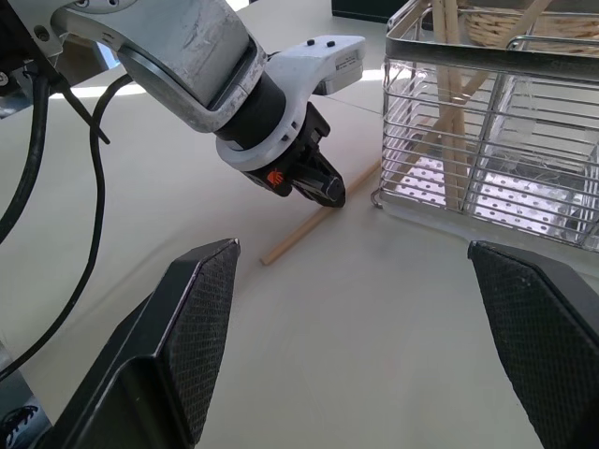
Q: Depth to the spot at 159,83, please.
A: 17.8cm
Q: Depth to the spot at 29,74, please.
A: 17.1cm
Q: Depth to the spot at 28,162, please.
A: 17.8cm
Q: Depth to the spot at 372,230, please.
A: 29.8cm
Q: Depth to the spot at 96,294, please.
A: 28.1cm
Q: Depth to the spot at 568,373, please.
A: 6.2cm
